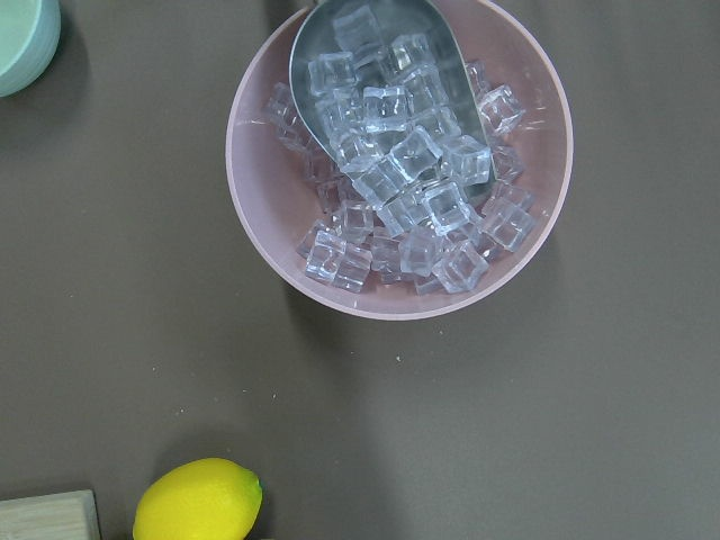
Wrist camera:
Q1. In this picture, how far from the camera is the point at (623, 56)?
A: 103 mm
B: 386 mm
C: 200 mm
D: 746 mm
A1. B

Q2. What depth would a depth sensor at the camera report for the pink ice bowl @ (268, 189)?
A: 499 mm
B: 239 mm
C: 165 mm
D: 346 mm
A2. D

Q3. Find the real distance, not the image one, between the pink ice bowl @ (268, 189) and the point at (623, 56).
A: 591 mm
B: 280 mm
A3. B

Q4. What is the distance between the point at (394, 494) and the point at (37, 411), measured point to point?
A: 633 mm
B: 940 mm
C: 427 mm
D: 287 mm
A4. D

